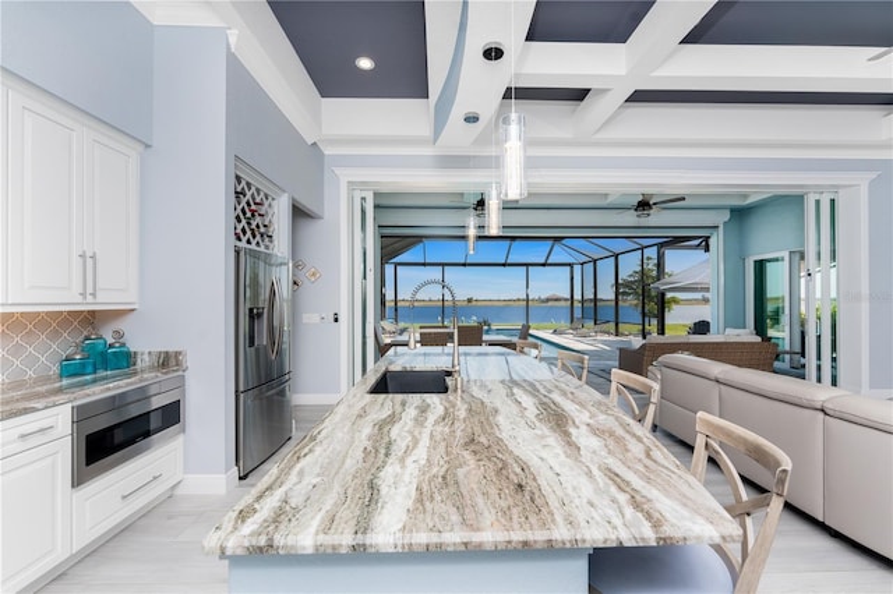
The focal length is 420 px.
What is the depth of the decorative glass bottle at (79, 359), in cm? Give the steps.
Endpoints: (59, 366), (95, 366)
Physical span ≈ 19.4 cm
Span in pixels = 95 - 59 = 36 px
Depth = focal length · physical span / span in pixels = 420 · 19.4 / 36 = 226.3 cm
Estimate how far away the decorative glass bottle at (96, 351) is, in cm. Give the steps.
Endpoints: (96, 332), (95, 370)
Physical span ≈ 21.5 cm
Span in pixels = √((96 - 95)² + (370 - 332)²) = 38 px
Depth = focal length · physical span / span in pixels = 420 · 21.5 / 38 = 237.6 cm
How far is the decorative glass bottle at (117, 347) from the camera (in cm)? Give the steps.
Endpoints: (119, 328), (119, 370)
Physical span ≈ 24.6 cm
Span in pixels = 370 - 328 = 42 px
Depth = focal length · physical span / span in pixels = 420 · 24.6 / 42 = 246.0 cm
